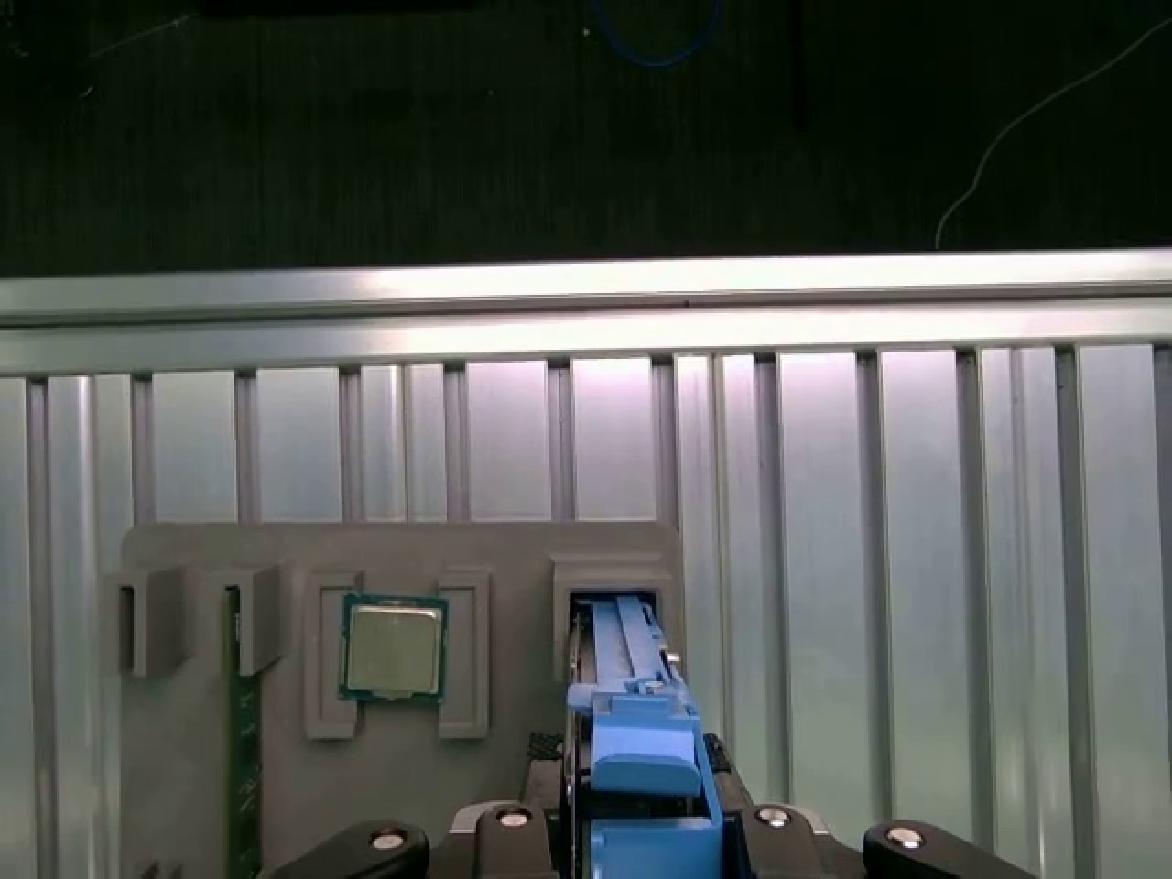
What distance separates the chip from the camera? 25.3 cm
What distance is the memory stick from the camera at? 25.0 cm
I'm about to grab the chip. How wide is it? 3.7 cm
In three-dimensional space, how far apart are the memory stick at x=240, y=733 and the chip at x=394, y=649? 6.1 cm
